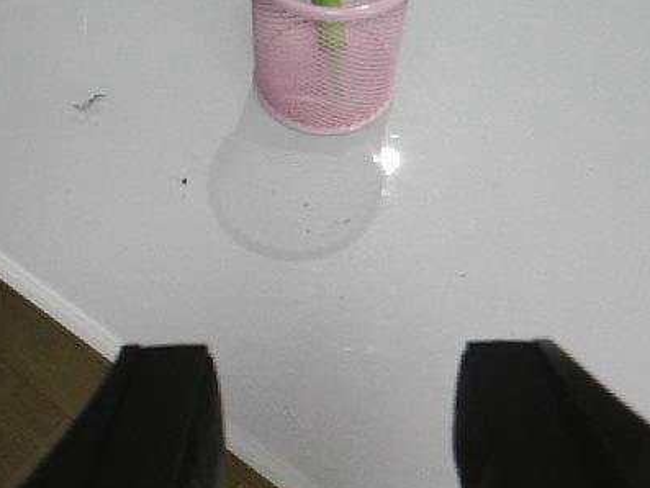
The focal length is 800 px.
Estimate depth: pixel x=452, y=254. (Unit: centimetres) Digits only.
41.2

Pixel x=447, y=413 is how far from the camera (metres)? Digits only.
0.375

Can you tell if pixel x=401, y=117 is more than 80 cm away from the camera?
no

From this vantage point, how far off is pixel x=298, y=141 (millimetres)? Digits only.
438

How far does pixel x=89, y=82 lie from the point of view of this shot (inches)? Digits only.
17.7

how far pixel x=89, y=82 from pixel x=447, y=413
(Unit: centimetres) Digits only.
26.3

